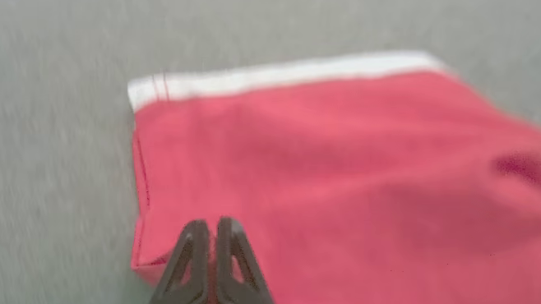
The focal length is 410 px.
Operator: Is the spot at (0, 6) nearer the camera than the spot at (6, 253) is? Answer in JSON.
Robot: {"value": false}
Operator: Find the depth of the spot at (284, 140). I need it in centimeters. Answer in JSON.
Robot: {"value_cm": 16.0}
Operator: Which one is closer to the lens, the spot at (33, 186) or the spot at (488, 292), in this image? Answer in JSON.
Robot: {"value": "spot at (488, 292)"}
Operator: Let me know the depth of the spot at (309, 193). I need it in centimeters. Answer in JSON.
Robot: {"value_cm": 14.9}
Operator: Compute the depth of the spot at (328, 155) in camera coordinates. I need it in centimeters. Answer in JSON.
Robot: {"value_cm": 15.7}
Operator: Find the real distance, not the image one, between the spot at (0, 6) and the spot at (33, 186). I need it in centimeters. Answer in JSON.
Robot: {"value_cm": 14.5}
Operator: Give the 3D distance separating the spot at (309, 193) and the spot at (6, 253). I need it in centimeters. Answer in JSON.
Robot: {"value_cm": 12.9}
